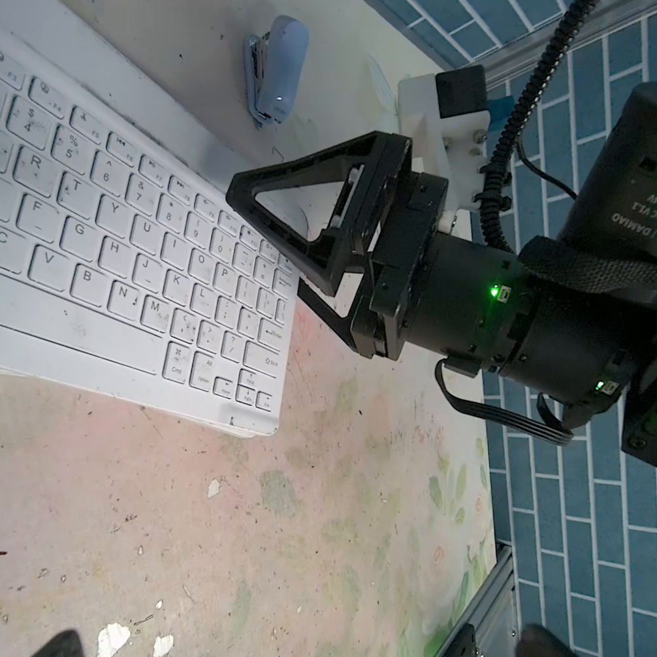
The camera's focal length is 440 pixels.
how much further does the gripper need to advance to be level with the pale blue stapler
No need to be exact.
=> 0.31 m
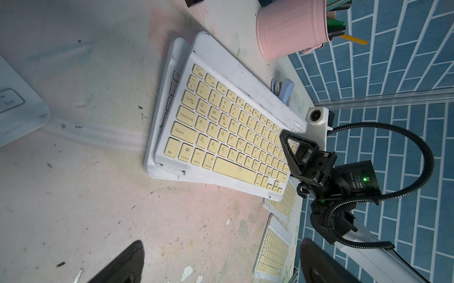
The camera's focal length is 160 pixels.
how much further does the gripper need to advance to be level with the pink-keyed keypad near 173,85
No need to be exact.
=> 0.13 m
